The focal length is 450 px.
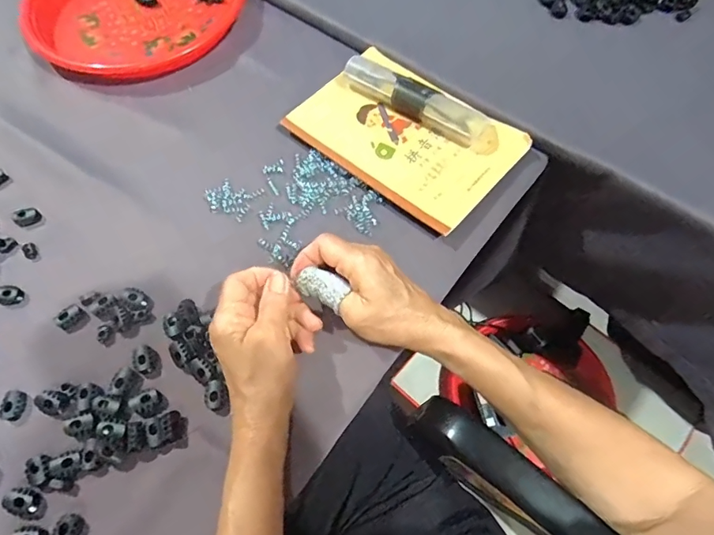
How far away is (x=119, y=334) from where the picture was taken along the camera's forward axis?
0.378m

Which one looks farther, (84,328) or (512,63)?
(512,63)

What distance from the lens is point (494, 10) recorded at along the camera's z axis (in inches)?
27.31

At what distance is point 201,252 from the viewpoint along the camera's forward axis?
413mm

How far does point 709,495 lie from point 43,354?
50.2 cm

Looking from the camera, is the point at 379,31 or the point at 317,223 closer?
the point at 317,223

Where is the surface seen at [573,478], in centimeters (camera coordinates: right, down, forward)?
(15.7, 15.3, 32.8)

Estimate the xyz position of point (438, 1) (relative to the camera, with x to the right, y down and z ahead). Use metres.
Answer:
(0.139, -0.452, 0.771)

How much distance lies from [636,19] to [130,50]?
58.5 cm

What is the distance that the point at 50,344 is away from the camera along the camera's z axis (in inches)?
14.80

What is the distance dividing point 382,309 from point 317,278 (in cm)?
5.7

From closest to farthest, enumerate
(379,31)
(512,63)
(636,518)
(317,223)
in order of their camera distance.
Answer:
(636,518)
(317,223)
(512,63)
(379,31)

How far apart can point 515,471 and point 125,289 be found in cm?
35.5

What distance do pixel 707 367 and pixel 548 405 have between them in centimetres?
30.9

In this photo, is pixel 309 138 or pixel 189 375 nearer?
pixel 189 375

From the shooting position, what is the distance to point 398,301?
12.91 inches

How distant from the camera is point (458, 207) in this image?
414mm

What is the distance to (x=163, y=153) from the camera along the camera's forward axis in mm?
462

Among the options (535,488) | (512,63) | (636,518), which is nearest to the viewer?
(636,518)

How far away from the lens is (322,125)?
46.3 cm

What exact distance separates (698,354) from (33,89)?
2.623 feet

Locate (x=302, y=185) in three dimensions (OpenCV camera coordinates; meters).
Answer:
(-0.053, -0.080, 0.439)

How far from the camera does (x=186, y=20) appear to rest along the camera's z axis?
553 millimetres
